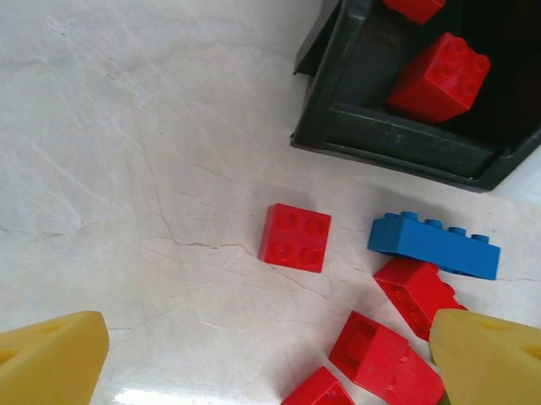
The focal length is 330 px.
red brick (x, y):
[294, 237]
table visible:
yes
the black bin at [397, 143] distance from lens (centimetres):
17.6
